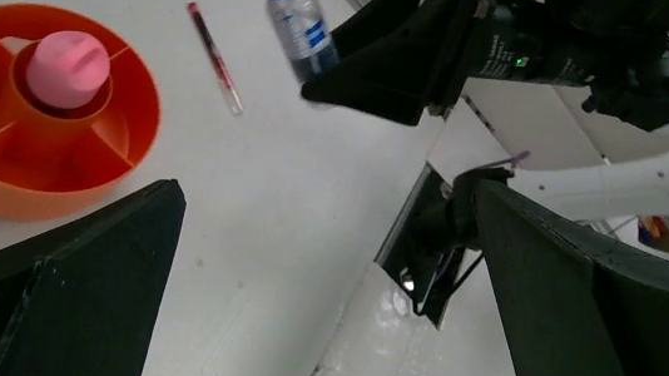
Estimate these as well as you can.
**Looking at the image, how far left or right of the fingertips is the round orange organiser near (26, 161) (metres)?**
left: 0.232 metres

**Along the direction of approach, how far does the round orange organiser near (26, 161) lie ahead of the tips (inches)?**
5.2 inches

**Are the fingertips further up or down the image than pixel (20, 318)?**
up

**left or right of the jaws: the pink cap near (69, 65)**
left

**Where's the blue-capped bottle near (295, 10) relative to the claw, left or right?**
left

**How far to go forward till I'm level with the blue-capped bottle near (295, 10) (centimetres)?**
16.7 centimetres

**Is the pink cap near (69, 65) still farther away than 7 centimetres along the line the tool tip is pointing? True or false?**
true

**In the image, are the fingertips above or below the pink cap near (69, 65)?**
below

